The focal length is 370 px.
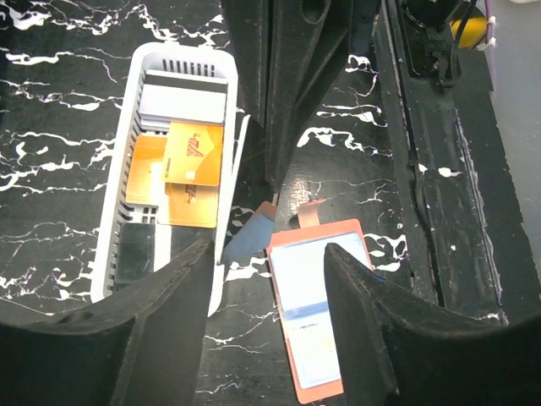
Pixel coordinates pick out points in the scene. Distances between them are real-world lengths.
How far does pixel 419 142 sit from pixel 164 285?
0.413 meters

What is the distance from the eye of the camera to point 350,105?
43.9 cm

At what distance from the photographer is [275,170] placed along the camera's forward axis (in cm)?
16.2

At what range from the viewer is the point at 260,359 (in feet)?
1.110

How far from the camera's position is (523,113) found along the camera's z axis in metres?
0.475

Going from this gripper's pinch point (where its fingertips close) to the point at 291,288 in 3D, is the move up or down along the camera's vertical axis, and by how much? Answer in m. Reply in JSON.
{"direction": "down", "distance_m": 0.063}

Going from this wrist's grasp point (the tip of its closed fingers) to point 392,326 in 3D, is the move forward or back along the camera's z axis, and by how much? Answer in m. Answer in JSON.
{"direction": "back", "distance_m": 0.083}

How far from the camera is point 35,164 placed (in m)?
0.362

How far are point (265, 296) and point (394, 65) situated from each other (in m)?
0.334

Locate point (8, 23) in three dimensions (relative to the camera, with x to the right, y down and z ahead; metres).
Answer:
(-0.291, -0.200, 0.405)

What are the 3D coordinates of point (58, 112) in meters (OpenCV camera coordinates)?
(-0.222, -0.095, 0.383)

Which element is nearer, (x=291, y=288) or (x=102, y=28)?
(x=291, y=288)

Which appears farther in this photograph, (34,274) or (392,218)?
(392,218)

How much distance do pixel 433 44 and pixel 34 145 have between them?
0.490 meters

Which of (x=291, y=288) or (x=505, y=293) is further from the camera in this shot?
(x=505, y=293)

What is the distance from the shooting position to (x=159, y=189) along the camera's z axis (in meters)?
0.353

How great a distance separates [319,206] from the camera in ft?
1.289

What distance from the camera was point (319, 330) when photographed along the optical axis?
34.3cm

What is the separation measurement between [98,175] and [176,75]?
0.133m

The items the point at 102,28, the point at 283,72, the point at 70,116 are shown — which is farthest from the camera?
the point at 102,28

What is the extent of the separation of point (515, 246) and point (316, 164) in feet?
0.809

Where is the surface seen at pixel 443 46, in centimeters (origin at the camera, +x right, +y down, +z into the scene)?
(22.8, -20.6, 47.9)

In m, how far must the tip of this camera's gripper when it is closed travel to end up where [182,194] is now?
0.220

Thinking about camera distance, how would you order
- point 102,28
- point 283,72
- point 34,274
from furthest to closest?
1. point 102,28
2. point 34,274
3. point 283,72

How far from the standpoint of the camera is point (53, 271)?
1.099ft

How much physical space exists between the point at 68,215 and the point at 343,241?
0.896ft

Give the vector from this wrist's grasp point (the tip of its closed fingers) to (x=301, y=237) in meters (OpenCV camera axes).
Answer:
(0.033, 0.016, 0.222)
